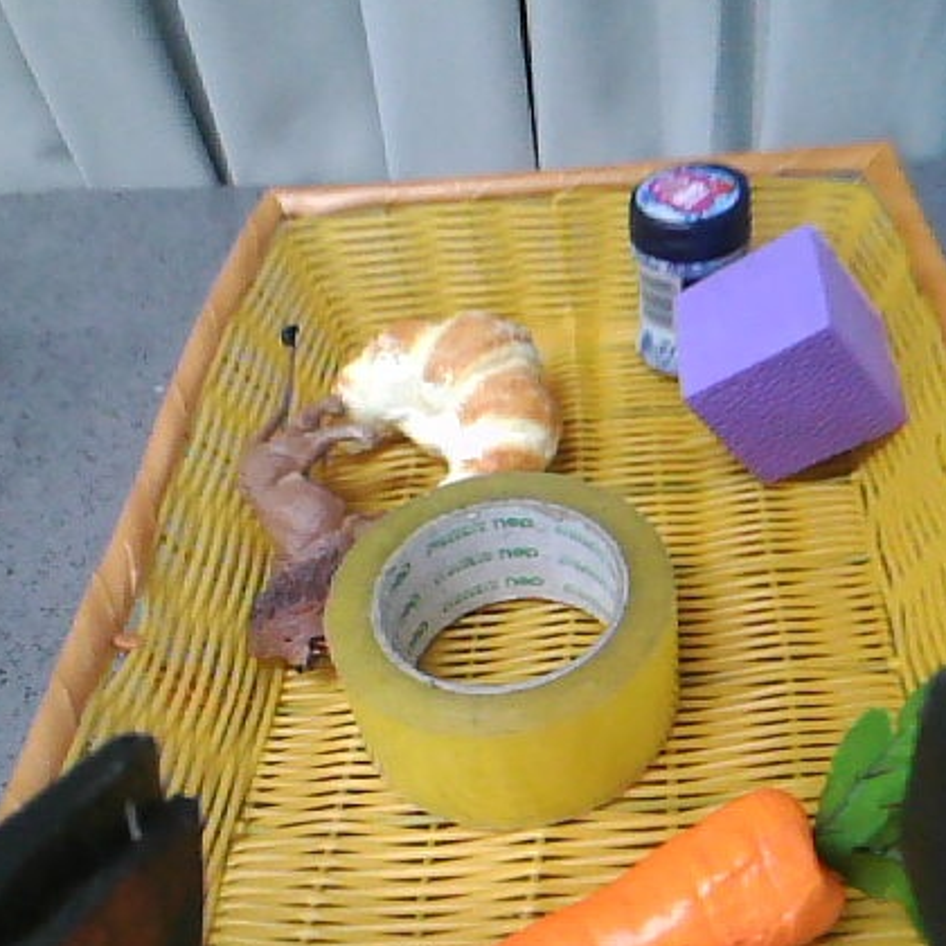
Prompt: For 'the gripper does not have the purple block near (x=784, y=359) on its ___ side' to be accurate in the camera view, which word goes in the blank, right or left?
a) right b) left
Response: b

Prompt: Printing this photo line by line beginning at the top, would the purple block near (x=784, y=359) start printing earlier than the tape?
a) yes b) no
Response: a

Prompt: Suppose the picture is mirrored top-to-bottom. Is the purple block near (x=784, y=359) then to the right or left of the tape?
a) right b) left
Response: a

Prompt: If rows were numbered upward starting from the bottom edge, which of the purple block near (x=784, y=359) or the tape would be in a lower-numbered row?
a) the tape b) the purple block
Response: a

